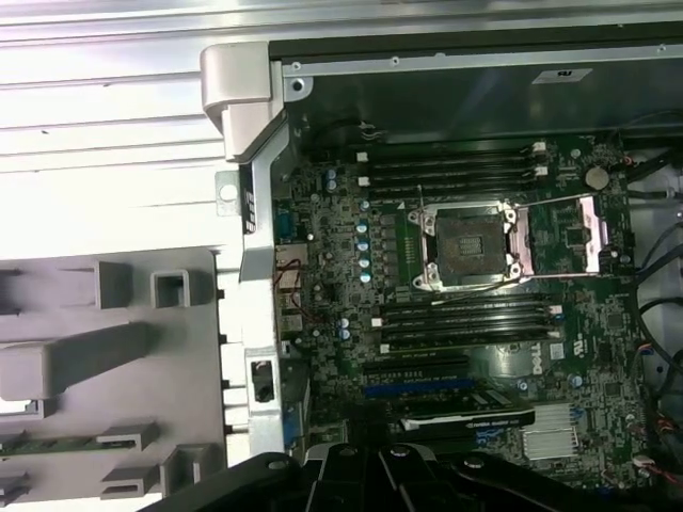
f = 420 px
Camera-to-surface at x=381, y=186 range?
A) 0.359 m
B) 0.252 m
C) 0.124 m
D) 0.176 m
A) 0.359 m

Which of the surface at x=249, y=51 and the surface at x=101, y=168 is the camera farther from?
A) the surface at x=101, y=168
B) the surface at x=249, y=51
A) the surface at x=101, y=168

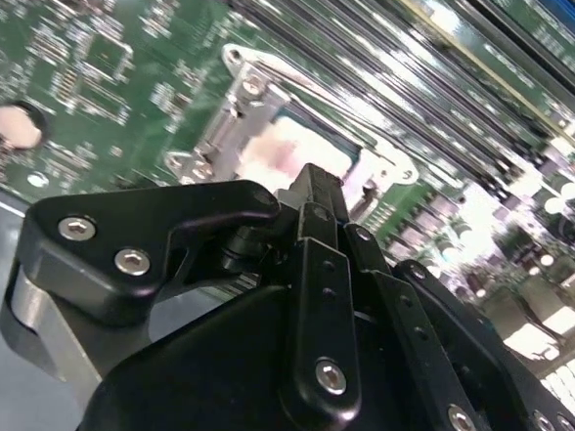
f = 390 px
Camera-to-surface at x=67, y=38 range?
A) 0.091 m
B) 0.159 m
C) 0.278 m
B) 0.159 m

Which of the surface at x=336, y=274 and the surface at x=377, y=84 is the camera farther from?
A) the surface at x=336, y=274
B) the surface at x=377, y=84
B) the surface at x=377, y=84

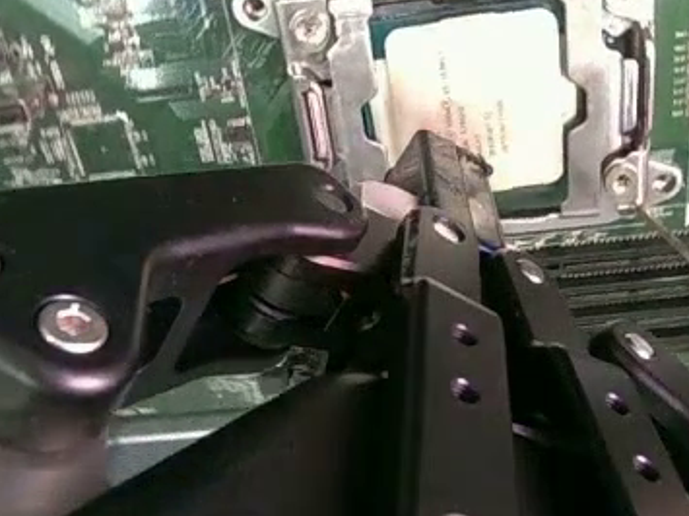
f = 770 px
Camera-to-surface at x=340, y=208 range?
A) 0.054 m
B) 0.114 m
B) 0.114 m

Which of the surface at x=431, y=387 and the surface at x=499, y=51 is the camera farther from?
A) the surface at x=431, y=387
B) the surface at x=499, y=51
B) the surface at x=499, y=51

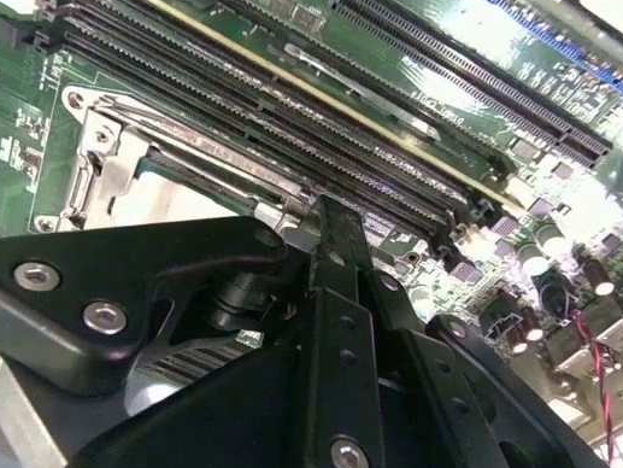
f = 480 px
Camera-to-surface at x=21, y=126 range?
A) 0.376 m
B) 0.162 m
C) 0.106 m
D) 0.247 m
B) 0.162 m

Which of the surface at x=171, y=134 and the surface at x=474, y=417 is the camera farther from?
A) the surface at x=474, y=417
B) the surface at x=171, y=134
B) the surface at x=171, y=134

